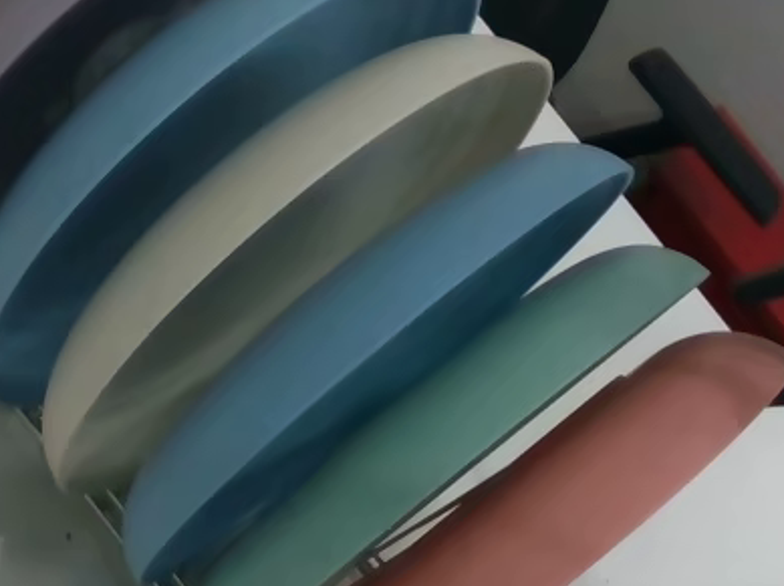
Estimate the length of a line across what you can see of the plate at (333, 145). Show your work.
Real size ≈ 15.5 cm
Edge pixels: (45, 433), (502, 41)
Size in the image = √((502 - 45)² + (433 - 41)²) = 602 px
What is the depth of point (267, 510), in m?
0.337
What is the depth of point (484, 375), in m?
0.292
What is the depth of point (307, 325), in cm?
29.2
